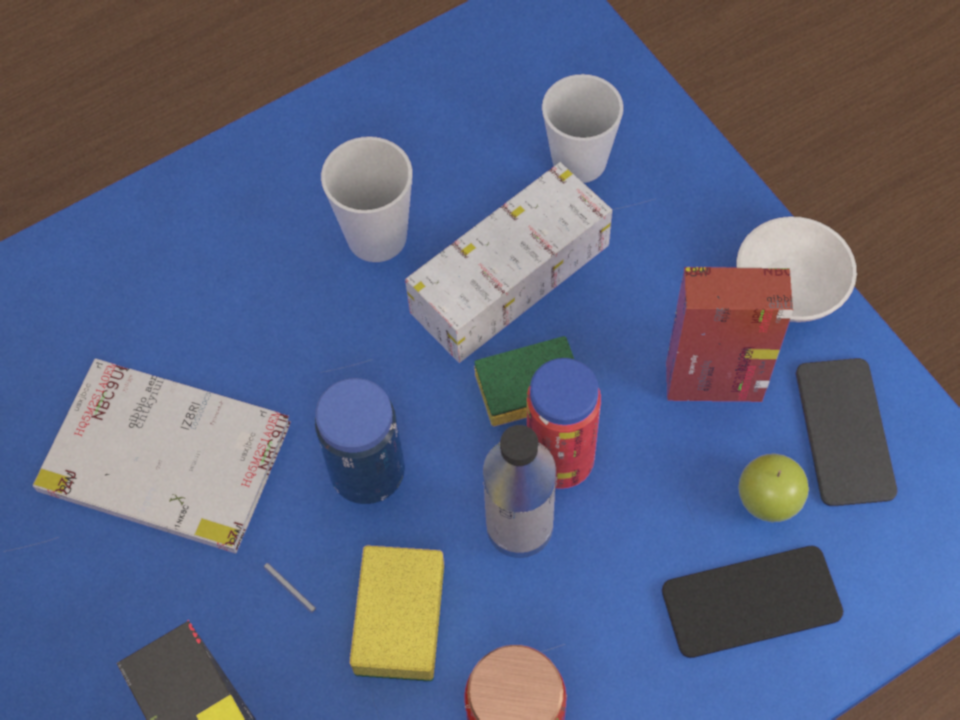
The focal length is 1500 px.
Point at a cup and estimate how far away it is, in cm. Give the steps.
Pixel: (582, 118)
Edges: (564, 165), (592, 76)
Size in pixels = √((592 − 564)² + (165 − 76)²) = 93 px
Actual size ≈ 8.9 cm
Distance = focal length × actual size / size in pixels = 1500 × 8.9 / 93 = 143.5 cm
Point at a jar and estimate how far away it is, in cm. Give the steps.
Pixel: (360, 440)
Edges: (322, 452), (398, 429)
Size in pixels = √((398 − 322)² + (452 − 429)²) = 79 px
Actual size ≈ 6.7 cm
Distance = focal length × actual size / size in pixels = 1500 × 6.7 / 79 = 127.2 cm
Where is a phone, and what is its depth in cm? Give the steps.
Pixel: (846, 432)
Edges: (832, 360), (861, 503)
Size in pixels = √((861 − 832)² + (503 − 360)²) = 146 px
Actual size ≈ 14.1 cm
Distance = focal length × actual size / size in pixels = 1500 × 14.1 / 146 = 144.9 cm
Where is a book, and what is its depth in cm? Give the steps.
Pixel: (163, 455)
Edges: (64, 422), (264, 485)
Size in pixels = √((264 − 64)² + (485 − 422)²) = 210 px
Actual size ≈ 20.0 cm
Distance = focal length × actual size / size in pixels = 1500 × 20.0 / 210 = 142.9 cm
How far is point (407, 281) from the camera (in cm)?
138.3
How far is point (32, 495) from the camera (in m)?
1.368
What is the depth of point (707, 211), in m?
1.485
